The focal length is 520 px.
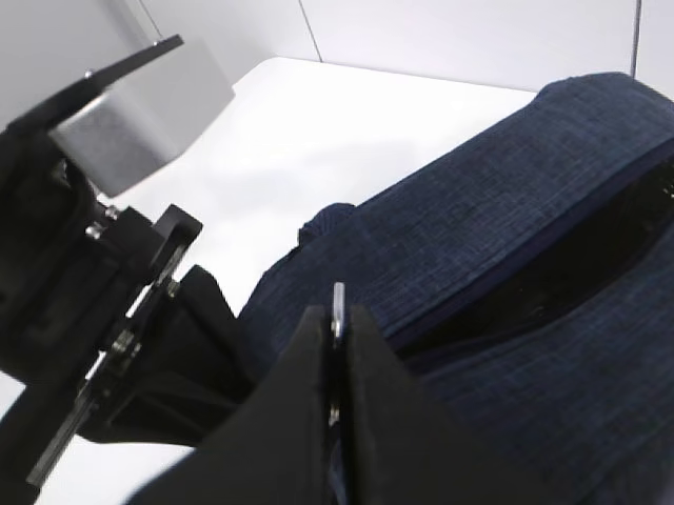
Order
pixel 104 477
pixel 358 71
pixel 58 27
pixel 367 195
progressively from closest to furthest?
pixel 104 477 → pixel 367 195 → pixel 358 71 → pixel 58 27

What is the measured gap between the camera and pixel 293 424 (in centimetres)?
7.3

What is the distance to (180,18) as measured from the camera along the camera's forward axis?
3.124ft

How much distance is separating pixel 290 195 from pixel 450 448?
516 millimetres

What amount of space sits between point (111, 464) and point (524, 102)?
0.51 meters

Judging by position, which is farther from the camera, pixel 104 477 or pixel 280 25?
pixel 280 25

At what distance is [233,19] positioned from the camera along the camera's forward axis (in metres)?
0.84

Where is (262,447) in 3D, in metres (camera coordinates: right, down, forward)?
(-0.010, 0.028, 0.067)

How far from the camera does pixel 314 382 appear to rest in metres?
0.09

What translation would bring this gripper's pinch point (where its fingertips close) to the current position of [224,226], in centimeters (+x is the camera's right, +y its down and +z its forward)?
(-12.5, -3.3, 45.1)

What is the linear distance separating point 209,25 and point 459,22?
514 millimetres

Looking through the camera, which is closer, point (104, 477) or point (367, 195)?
point (104, 477)

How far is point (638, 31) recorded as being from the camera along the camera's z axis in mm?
447

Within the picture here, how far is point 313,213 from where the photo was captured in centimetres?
53.8

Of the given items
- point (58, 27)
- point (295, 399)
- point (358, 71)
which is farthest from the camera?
point (58, 27)

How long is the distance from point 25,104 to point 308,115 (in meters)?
0.55

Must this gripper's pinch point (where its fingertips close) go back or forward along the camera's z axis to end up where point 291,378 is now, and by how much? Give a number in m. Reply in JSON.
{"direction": "back", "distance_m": 0.035}

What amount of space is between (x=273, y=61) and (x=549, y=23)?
0.46 meters

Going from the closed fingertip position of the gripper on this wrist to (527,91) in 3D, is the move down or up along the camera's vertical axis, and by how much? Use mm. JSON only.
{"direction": "up", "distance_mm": 180}

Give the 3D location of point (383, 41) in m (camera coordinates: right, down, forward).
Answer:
(0.056, -0.242, 0.655)

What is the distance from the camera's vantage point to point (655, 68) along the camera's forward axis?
1.501 ft

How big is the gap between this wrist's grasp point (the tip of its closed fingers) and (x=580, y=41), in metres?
0.47

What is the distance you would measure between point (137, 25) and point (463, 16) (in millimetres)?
753

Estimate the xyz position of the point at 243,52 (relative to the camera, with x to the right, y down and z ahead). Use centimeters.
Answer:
(-16.5, -31.3, 89.6)

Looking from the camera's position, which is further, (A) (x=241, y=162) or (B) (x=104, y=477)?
(A) (x=241, y=162)

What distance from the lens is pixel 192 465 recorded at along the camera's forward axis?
0.207ft

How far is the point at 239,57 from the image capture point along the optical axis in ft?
3.00
